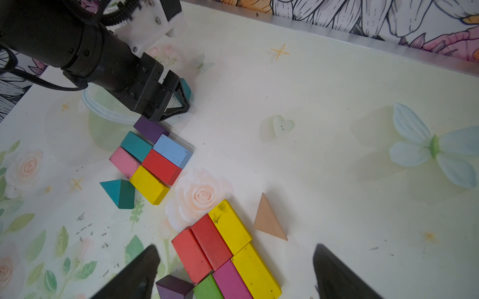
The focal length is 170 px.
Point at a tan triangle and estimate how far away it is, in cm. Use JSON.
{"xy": [267, 223], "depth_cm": 19.7}
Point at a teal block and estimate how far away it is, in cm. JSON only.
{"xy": [118, 188], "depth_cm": 25.0}
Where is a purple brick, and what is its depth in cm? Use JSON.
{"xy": [148, 128], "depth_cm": 28.4}
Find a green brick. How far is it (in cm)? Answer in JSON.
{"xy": [205, 288], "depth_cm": 20.3}
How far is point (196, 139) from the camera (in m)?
0.279
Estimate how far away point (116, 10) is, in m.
0.186
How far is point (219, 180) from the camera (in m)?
0.252
